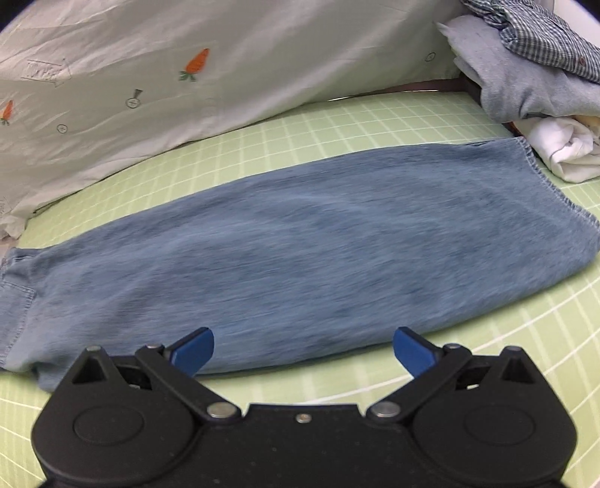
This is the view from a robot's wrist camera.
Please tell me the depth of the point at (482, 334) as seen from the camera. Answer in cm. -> 18.6 centimetres
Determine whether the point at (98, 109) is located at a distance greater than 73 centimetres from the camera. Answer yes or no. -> No
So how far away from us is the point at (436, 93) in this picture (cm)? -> 47.9 centimetres
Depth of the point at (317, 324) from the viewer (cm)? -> 20.1 centimetres
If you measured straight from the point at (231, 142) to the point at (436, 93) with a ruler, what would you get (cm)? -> 44.5 centimetres
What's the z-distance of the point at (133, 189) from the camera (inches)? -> 15.4 inches
